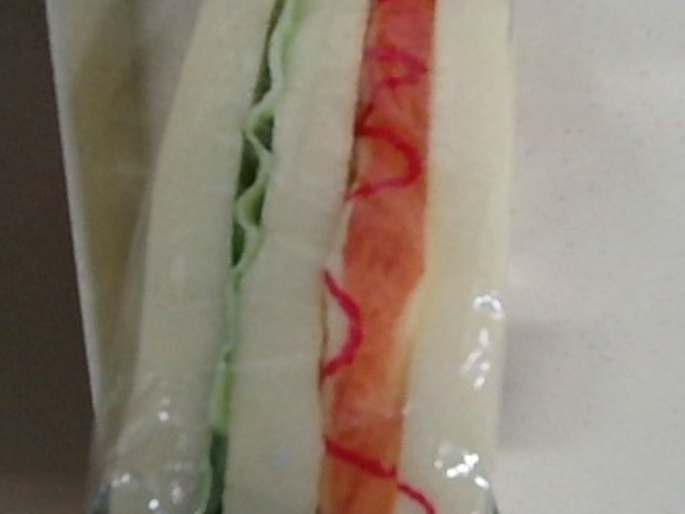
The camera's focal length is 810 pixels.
The depth of the sandwich near (333, 301) is 11.1 cm.
Going straight from the sandwich near (333, 301) to the spot at (485, 157) covers 3.2 cm.
Seen from the camera, the spot at (245, 492) lies at a depth of 10.3 cm.
Along the camera's viewing axis, the spot at (295, 339) is 11.0 cm out.
The scene depth at the spot at (445, 496) is 10.4 cm.
The estimated depth of the spot at (103, 249) from the camera is 16.3 cm.
